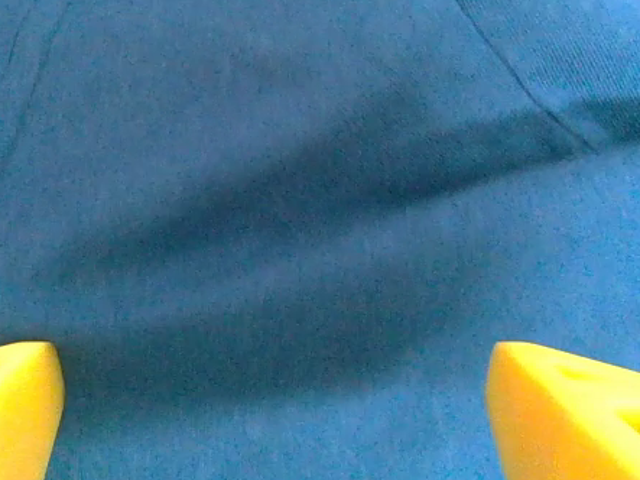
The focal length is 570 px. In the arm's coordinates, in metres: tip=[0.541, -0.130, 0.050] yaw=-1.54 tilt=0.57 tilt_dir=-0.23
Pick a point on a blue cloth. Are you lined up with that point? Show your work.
Blue cloth: at (256, 120)
Going straight down, the gripper lands at: (260, 354)
Error right in the picture ≈ -0.002 m
Error up in the picture ≈ 0.045 m
Picture right, in the arm's axes = (cos(yaw), sin(yaw)) = (cos(-1.54), sin(-1.54)) = (0.031, -1.000)
Picture up, in the arm's axes = (-sin(yaw), cos(yaw)) = (1.000, 0.031)
Move = error right · picture right + error up · picture up = -0.002 · (0.031, -1.000) + 0.045 · (1.000, 0.031) = (0.045, 0.003) m
Goal = tip + move = (0.541, -0.130) + (0.045, 0.003) = (0.586, -0.127) m
Length of the move = √(0.045² + 0.003²) = 0.045 m
Lined up (within 0.02 m)? 0.045 ≥ 0.02, so no
